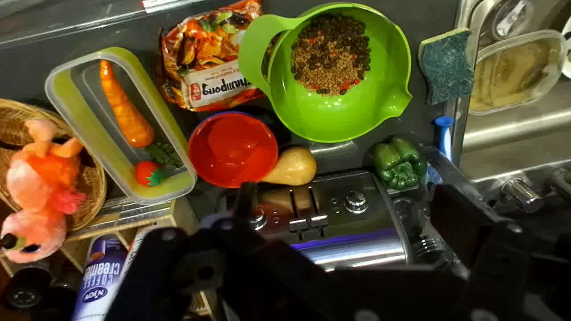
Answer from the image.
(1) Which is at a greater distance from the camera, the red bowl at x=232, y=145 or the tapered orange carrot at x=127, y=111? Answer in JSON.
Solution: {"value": "red bowl"}
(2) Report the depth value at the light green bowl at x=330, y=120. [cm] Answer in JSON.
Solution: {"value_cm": 51.1}
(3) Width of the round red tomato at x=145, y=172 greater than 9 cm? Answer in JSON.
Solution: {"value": false}
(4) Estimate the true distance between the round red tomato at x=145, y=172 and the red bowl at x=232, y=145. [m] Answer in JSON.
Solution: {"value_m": 0.143}
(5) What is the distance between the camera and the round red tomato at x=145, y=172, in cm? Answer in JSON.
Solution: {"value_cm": 52.2}
